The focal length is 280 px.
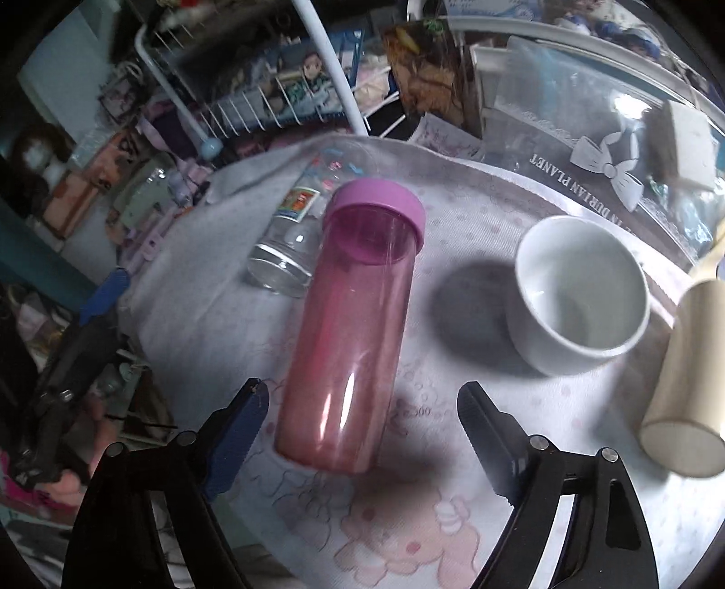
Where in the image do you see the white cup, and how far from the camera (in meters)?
(579, 295), 0.137 meters

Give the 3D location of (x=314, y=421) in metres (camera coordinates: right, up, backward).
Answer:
(-0.022, -0.054, -0.125)

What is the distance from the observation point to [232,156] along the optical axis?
1.249 ft

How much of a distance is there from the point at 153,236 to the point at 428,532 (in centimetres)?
57.4

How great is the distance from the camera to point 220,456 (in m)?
0.07

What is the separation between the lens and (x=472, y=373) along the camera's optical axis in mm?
160

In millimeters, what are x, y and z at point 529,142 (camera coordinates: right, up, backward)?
(137, 135, -166)

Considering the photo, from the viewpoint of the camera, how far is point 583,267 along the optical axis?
0.12m

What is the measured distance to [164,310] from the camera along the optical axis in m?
0.30

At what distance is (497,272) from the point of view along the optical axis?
184mm

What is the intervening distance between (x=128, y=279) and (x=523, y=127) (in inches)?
13.04

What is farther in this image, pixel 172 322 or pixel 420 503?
pixel 172 322

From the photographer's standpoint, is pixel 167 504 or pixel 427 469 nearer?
pixel 167 504

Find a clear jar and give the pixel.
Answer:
(290, 253)

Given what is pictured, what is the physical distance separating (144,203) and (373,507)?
2.149 feet

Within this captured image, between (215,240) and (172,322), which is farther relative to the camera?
(215,240)

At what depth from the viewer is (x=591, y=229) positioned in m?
0.11

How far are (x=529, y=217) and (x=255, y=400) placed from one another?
0.23 m

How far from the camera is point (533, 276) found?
0.487ft
